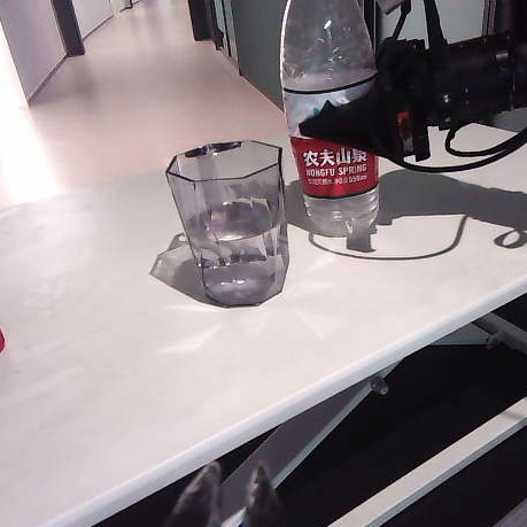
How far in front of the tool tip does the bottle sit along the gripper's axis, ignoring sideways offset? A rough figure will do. 0.35 metres.
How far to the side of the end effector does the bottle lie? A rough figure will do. Right by 0.04 metres.
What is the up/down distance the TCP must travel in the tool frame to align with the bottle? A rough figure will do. Up by 0.03 metres.
